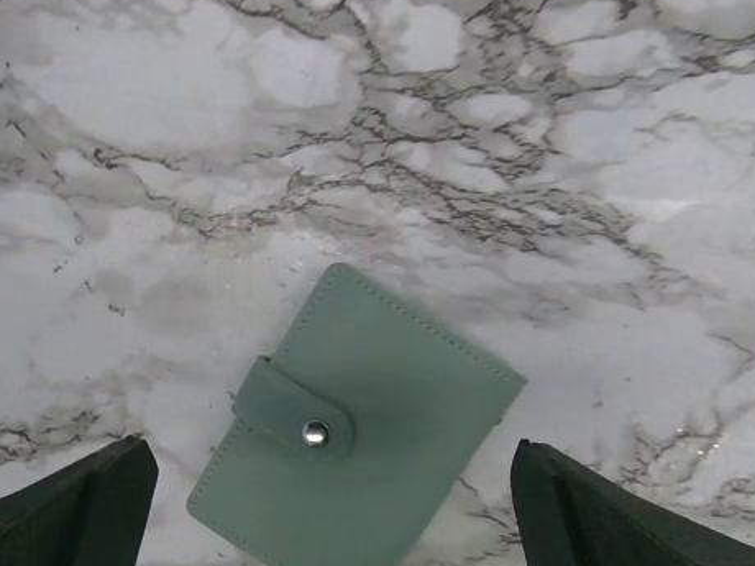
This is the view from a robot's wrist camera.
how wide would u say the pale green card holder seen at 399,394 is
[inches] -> 3.1
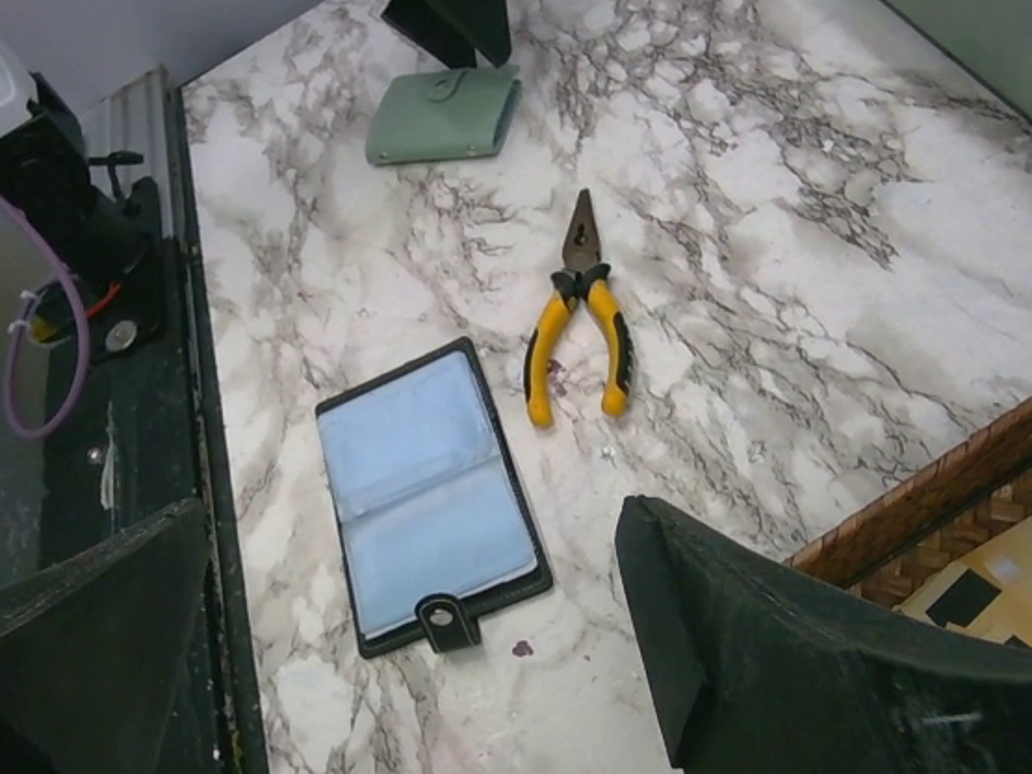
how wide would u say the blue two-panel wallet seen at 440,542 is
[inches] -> 4.0
